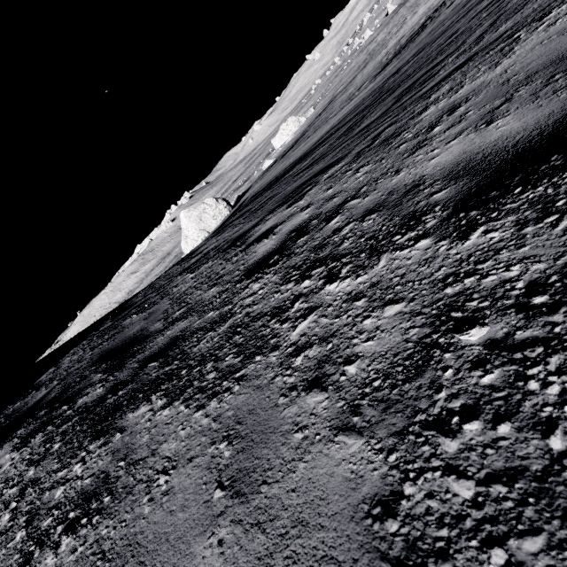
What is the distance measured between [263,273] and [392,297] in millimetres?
1607

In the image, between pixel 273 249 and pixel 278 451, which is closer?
pixel 278 451

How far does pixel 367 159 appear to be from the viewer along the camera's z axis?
346 cm

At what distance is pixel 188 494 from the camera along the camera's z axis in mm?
1130

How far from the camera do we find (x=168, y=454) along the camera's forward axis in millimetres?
1393

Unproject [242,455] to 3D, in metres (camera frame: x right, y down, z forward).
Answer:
(-0.16, 0.69, 1.13)

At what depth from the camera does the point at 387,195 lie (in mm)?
2266

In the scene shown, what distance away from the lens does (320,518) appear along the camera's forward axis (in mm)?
797

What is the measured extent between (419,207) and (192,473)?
1.89 m

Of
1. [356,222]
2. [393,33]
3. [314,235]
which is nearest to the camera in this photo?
[356,222]

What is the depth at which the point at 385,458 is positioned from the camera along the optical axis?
82 cm

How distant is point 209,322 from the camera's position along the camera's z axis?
8.81 feet

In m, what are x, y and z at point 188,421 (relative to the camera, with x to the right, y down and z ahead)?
(-0.52, 0.75, 1.54)

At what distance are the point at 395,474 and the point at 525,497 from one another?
280mm

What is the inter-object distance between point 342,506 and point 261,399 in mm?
625

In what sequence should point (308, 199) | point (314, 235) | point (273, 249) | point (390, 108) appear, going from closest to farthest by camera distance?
point (314, 235) < point (273, 249) < point (308, 199) < point (390, 108)

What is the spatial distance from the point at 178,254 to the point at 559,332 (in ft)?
180

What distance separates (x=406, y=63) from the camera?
40.4ft

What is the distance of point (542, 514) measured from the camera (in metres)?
0.57

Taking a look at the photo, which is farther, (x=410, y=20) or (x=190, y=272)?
(x=410, y=20)

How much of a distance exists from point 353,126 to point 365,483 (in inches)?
374

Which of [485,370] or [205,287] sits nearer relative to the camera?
[485,370]

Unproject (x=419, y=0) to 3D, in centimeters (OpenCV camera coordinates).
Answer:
(1713, -3566, 3572)
